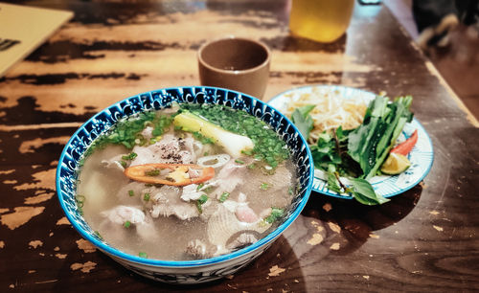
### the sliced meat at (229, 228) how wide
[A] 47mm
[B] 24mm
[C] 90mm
A

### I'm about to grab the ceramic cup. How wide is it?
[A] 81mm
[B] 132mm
A

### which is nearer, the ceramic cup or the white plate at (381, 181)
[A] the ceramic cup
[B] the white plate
B

